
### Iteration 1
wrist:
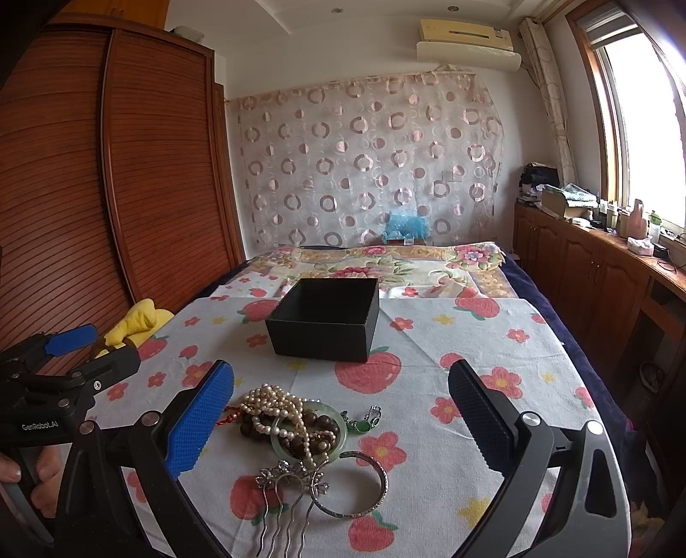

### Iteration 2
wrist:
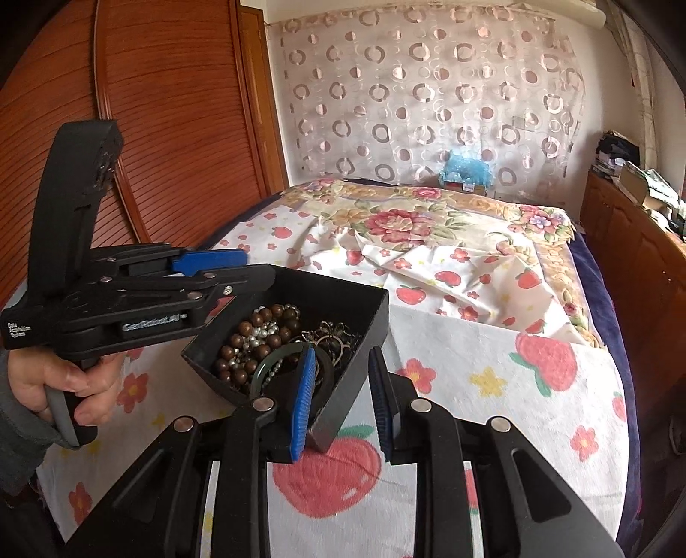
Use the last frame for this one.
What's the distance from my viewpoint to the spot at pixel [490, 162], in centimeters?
~150.2 centimeters
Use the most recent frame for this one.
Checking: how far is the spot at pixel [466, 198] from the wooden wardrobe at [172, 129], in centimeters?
~129.1 centimeters
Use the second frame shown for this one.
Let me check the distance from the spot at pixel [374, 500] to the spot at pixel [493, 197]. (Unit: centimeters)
~197.8 centimeters
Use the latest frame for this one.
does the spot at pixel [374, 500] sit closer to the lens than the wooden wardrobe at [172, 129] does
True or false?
True
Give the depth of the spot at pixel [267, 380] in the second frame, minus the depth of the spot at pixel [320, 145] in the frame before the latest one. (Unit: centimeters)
-173.8 centimeters
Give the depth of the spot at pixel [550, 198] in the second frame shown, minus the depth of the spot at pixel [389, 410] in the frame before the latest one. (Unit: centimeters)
113.6 centimeters
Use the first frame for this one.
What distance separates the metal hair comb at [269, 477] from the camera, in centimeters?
~17.6 centimeters
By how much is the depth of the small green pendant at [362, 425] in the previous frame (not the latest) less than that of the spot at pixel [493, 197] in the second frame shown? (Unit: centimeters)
136.8 centimeters
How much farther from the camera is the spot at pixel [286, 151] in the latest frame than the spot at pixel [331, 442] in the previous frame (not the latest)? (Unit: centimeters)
185.8 centimeters
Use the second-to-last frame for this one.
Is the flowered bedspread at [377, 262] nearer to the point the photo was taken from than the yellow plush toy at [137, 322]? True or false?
False
